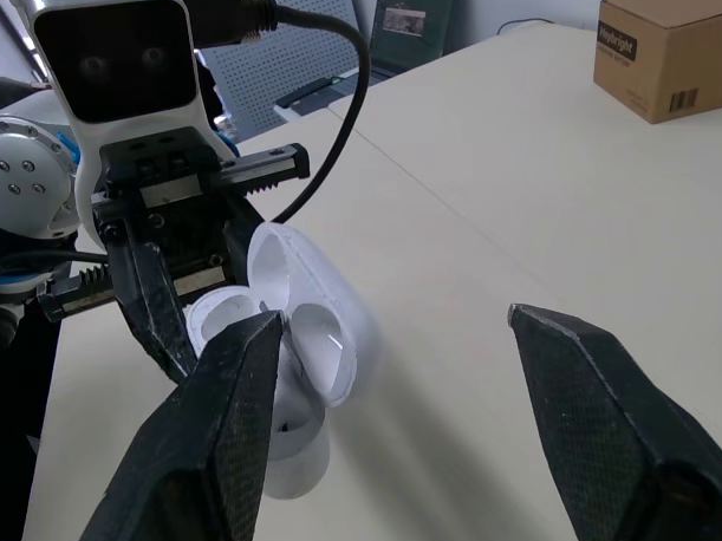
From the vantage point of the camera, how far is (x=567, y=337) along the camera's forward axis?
7.6cm

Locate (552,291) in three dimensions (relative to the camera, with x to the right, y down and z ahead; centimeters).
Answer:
(13.3, 1.4, 31.9)

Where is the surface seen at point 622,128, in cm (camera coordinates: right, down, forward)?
(26.3, -14.4, 46.0)

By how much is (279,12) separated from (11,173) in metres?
0.146

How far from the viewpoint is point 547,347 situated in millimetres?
84

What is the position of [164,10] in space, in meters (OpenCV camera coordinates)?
(-0.056, -0.074, 0.130)

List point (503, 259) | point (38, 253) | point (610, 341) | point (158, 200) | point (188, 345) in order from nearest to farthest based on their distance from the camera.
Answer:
point (610, 341) → point (188, 345) → point (158, 200) → point (38, 253) → point (503, 259)

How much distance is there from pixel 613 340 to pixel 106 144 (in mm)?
157

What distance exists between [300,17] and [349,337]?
128 millimetres

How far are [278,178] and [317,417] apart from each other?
10.1cm

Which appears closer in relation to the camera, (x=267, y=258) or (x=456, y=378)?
(x=267, y=258)

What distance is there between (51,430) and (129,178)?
0.279 meters

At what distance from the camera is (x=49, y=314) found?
146mm

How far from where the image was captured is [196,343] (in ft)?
0.374

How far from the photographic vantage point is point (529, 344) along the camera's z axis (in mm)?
93

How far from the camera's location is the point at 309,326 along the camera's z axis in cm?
10.0

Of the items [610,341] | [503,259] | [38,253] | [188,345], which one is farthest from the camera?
[503,259]

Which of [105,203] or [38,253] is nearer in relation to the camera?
[105,203]

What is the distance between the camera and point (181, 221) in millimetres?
159

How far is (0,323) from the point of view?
27.5 cm

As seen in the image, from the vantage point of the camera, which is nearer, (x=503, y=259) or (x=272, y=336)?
(x=272, y=336)

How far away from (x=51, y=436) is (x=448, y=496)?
28.4 centimetres

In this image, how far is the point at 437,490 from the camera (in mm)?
233
